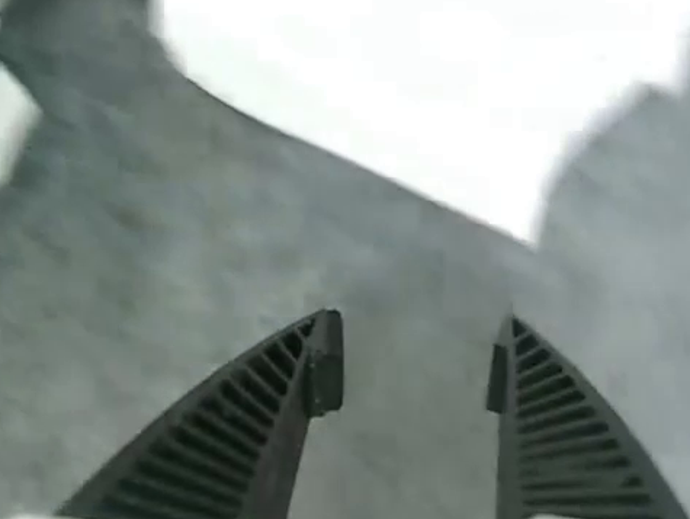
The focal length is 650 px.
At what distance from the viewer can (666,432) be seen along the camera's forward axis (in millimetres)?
218

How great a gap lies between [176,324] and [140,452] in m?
0.076

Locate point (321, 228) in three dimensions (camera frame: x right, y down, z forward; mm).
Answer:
(-6, -8, 168)

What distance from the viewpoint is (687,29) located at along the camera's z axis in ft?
0.574

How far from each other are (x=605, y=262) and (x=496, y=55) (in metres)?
0.071

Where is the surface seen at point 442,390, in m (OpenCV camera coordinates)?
(0.028, 0.038, 0.191)

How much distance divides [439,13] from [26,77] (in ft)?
0.311

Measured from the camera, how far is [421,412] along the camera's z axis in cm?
19.2

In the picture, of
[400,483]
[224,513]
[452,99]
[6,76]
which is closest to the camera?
[224,513]

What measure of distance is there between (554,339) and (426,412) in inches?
1.74

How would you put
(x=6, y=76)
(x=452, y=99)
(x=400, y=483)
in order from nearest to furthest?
(x=6, y=76), (x=452, y=99), (x=400, y=483)

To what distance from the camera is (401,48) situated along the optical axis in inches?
6.24

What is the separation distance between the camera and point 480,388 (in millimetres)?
194

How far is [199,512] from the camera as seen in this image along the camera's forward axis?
84 mm

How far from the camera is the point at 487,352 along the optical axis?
0.191 m

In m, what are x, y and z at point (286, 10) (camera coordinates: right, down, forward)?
(-0.013, -0.057, 0.150)

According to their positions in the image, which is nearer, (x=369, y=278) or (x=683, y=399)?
(x=369, y=278)

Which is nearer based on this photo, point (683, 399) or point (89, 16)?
point (89, 16)

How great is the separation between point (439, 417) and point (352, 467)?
0.029m

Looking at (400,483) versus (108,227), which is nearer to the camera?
(108,227)

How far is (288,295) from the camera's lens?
171 millimetres

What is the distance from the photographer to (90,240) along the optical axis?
0.515ft

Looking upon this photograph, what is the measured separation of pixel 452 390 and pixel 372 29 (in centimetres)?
10.4
